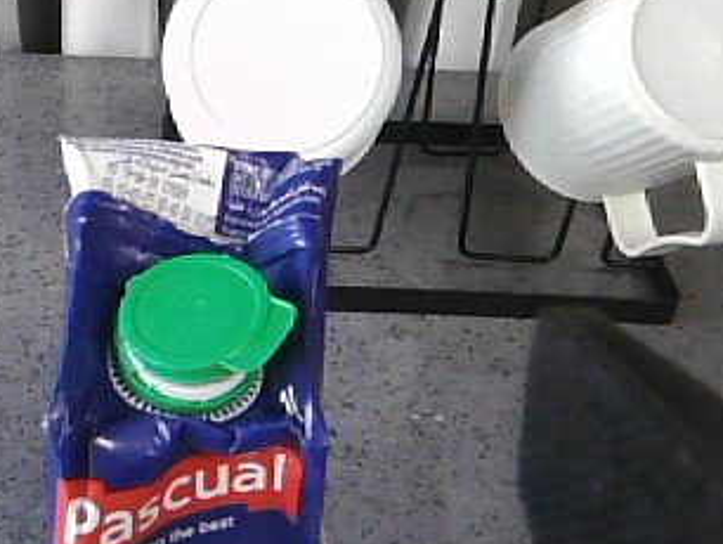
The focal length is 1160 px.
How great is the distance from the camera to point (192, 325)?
224 millimetres

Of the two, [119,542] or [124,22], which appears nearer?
[119,542]

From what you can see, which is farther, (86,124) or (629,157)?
(86,124)

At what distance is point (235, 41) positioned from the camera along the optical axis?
0.41m

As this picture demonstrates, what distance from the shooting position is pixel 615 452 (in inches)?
3.84

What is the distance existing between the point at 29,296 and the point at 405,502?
0.18 meters

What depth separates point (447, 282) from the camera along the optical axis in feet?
1.75

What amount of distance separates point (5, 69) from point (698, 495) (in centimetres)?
59.5

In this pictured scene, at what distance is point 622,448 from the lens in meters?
0.10

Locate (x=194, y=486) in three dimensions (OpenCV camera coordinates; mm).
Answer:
(-33, 41, 233)

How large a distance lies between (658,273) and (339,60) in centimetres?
21.3

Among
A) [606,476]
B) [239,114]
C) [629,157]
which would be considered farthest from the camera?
[629,157]

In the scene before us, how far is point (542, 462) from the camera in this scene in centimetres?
11.1

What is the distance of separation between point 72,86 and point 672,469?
57.2 cm

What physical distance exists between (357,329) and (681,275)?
160 mm

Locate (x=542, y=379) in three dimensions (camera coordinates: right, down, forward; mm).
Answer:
(16, 9, 110)

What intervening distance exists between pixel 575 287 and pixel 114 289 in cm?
33.6

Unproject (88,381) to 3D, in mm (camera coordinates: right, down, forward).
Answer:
(-52, 21, 223)

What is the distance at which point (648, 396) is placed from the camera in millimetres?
94

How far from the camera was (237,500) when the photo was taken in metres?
0.24

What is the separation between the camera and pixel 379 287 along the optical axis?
1.678ft

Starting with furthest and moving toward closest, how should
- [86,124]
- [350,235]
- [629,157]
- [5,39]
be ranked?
[5,39] > [86,124] > [350,235] > [629,157]

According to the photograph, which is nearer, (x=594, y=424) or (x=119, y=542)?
(x=594, y=424)
